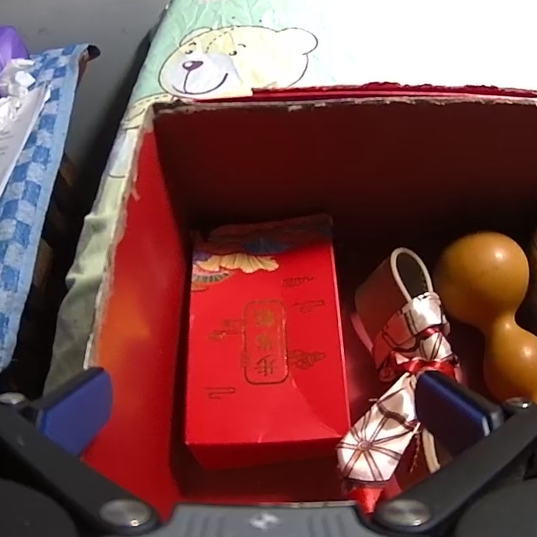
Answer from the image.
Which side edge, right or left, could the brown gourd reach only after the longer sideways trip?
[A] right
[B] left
[B] left
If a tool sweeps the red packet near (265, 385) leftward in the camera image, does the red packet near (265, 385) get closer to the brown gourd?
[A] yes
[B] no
[B] no
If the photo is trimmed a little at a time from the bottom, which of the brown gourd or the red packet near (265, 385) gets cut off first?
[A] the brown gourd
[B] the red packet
[B] the red packet
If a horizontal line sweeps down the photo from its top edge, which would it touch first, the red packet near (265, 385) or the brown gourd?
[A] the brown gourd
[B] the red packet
[A] the brown gourd
